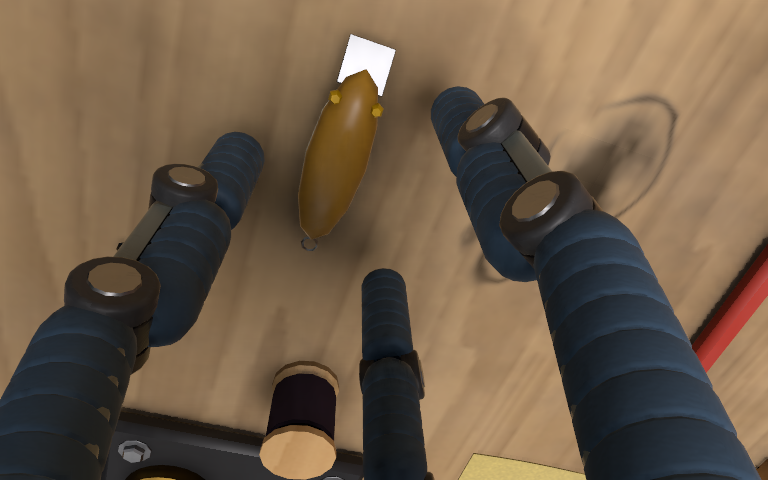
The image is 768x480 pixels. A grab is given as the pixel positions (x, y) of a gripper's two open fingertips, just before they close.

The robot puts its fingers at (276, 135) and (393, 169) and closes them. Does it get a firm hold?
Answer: Yes

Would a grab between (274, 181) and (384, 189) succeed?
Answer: Yes

